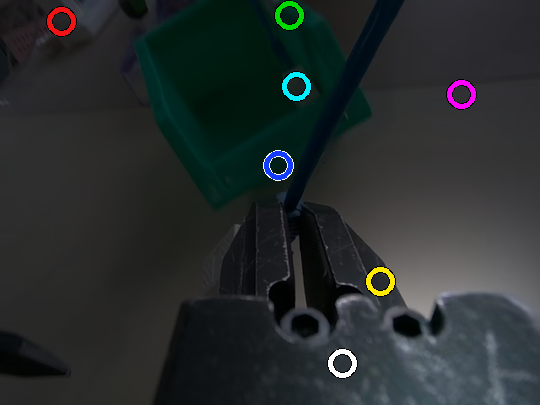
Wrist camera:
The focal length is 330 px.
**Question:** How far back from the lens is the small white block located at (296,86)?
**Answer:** approx. 9.4 inches

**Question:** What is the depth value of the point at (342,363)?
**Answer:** approx. 1.6 inches

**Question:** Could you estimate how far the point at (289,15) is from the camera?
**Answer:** approx. 8.6 inches

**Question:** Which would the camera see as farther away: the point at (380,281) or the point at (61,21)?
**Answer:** the point at (61,21)

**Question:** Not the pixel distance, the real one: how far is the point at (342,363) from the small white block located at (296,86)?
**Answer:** approx. 8.8 inches

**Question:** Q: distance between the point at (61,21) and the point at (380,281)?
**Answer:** approx. 27.1 inches

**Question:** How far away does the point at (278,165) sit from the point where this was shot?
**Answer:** approx. 8.6 inches

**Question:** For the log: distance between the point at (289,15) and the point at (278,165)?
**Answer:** approx. 3.9 inches

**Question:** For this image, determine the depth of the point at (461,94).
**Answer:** approx. 8.8 inches

